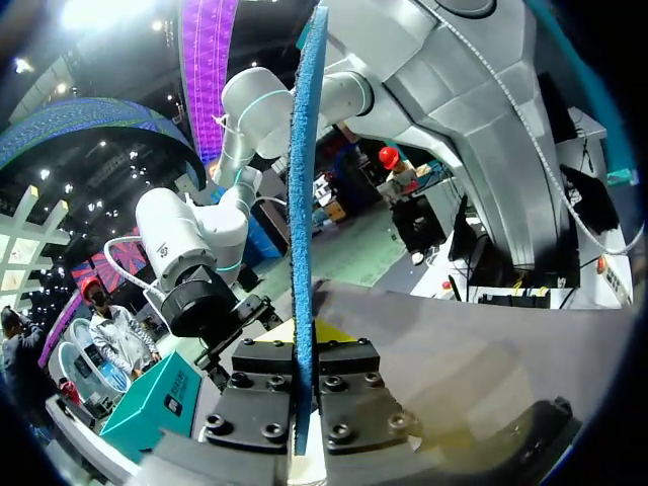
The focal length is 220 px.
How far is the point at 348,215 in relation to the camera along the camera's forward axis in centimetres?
555.9

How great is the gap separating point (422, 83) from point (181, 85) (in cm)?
510.2

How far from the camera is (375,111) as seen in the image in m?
0.43

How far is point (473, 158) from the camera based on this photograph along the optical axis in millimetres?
373

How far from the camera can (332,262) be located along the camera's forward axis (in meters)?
3.42

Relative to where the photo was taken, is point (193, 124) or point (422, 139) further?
point (193, 124)

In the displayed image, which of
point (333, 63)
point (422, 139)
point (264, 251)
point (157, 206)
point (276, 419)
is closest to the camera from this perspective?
point (276, 419)

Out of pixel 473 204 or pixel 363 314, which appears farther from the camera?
pixel 473 204

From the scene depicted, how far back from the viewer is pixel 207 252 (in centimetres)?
26.7

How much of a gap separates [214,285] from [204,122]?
18.531ft

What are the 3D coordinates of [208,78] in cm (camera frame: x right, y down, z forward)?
(-225.0, -343.4, 307.0)

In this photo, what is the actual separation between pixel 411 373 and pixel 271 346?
24.9 cm

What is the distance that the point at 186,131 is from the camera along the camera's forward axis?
4.09 m

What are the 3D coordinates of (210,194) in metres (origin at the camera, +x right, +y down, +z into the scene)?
(-3.219, -1.451, 5.880)

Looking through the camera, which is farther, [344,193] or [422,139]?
[344,193]

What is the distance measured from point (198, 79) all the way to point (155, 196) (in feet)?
15.61

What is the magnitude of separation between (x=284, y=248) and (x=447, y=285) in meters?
5.68

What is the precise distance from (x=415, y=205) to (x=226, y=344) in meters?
1.75

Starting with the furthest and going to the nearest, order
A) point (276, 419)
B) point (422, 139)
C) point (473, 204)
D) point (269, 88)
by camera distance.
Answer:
point (473, 204) → point (422, 139) → point (269, 88) → point (276, 419)

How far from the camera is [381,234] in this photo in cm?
313.7

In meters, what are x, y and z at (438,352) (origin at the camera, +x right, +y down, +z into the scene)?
(0.168, 0.151, 0.229)

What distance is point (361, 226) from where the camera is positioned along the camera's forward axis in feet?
13.69

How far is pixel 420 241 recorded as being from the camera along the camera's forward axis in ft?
5.81
